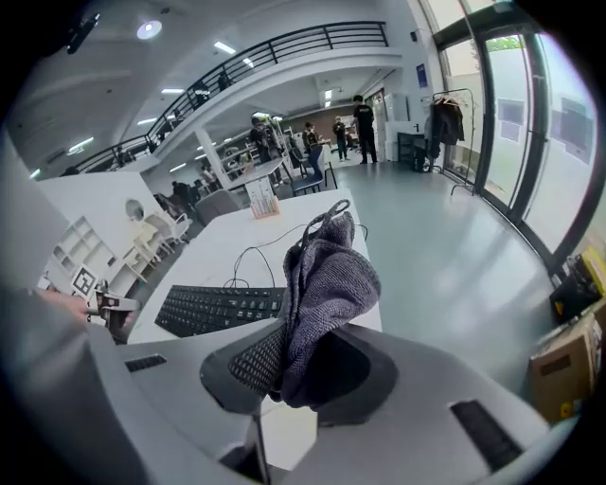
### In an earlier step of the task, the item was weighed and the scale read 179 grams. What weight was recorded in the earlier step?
179 grams.

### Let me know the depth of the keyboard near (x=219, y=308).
approx. 9.4 in

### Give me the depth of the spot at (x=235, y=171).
approx. 159.0 in

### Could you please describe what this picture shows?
A wide-angle view from a gripper shows a dark fabric item with a cord above a white desk with a black keyboard, in a bright, open indoor space with people in the background and large glass doors on the right.

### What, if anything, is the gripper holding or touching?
A dark fabric item with a cord.

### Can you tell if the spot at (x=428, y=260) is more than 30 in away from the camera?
yep

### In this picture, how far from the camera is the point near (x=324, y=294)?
approx. 3.5 in

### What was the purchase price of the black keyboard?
The photo cannot show that.

